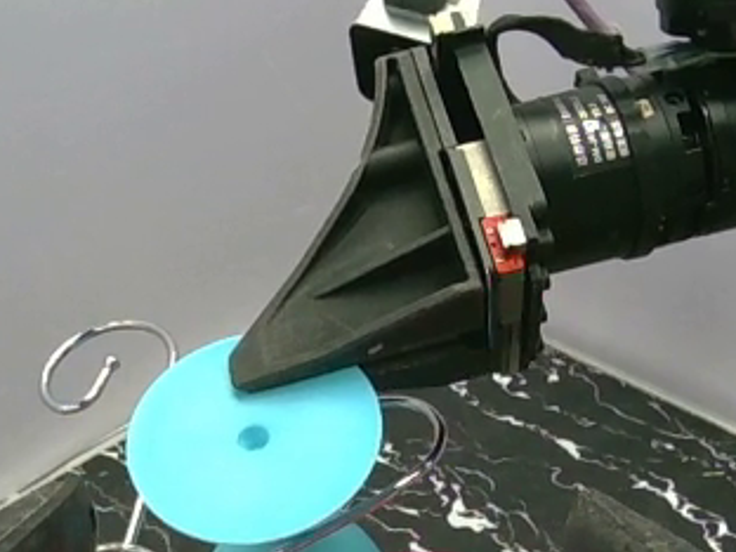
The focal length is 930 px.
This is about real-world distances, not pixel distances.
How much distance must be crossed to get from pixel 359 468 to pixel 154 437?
62 millimetres

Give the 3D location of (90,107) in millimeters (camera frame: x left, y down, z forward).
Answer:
(218, -131, 739)

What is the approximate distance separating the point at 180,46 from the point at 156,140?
7.9 cm

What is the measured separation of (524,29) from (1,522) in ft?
0.79

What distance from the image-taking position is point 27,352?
0.76 meters

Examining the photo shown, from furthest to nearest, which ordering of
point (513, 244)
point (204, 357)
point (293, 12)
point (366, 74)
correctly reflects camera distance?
point (293, 12), point (366, 74), point (204, 357), point (513, 244)

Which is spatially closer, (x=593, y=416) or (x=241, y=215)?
(x=593, y=416)

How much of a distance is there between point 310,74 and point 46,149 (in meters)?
0.27

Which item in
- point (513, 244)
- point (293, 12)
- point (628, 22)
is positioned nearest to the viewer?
point (513, 244)

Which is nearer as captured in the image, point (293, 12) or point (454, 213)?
point (454, 213)

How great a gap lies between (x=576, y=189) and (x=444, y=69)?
0.06 m

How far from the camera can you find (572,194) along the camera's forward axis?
0.936 feet

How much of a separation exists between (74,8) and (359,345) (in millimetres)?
534

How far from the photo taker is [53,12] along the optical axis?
696mm

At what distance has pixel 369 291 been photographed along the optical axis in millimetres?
285

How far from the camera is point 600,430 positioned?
80.5 cm

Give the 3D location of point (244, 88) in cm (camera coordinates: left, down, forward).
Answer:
(11.0, -16.3, 83.9)

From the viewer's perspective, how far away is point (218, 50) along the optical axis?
808 mm

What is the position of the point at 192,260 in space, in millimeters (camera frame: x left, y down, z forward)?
(162, -13, 856)

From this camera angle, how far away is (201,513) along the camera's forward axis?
247 millimetres

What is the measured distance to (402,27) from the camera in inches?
13.97

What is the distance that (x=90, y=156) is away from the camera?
0.75m

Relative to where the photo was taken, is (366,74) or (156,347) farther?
(156,347)
